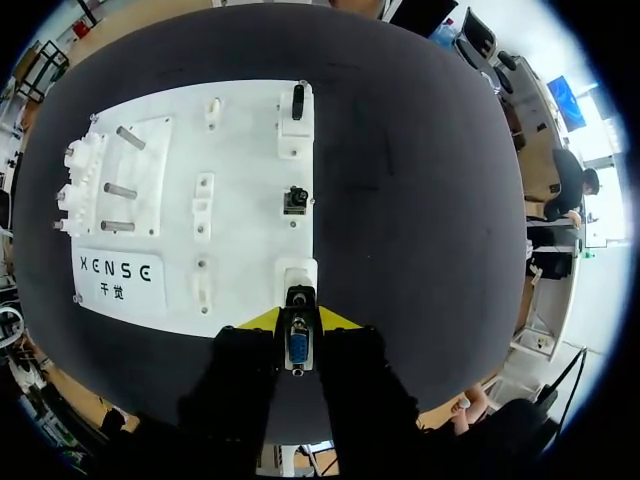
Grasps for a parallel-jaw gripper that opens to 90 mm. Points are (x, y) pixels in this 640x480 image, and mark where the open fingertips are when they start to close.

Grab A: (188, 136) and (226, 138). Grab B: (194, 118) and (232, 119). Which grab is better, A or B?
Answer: B

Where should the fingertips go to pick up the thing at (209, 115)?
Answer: [[197, 115], [230, 117]]

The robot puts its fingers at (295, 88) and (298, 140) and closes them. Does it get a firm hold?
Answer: Yes

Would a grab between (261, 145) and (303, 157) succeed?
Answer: No

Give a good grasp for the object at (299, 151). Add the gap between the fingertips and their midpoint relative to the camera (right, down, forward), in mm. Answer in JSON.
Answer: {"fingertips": [[265, 112], [325, 115]], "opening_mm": 50, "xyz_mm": [-10, -100, 155]}

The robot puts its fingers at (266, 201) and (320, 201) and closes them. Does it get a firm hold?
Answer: Yes

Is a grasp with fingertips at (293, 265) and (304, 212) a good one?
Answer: No

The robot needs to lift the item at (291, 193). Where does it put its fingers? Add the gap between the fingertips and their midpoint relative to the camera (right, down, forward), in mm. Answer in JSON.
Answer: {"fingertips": [[272, 191], [316, 219]], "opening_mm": 43, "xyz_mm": [-11, -23, 171]}

